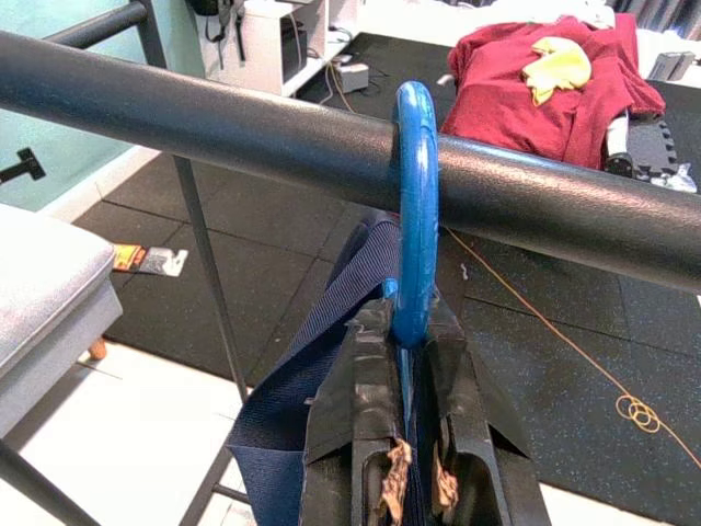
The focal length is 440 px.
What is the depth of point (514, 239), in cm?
10.9
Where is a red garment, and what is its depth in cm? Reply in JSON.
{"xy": [508, 107], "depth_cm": 114.8}
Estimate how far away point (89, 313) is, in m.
0.874
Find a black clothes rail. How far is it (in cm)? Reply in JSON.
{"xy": [197, 119], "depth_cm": 11.2}
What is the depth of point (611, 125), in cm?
105.4
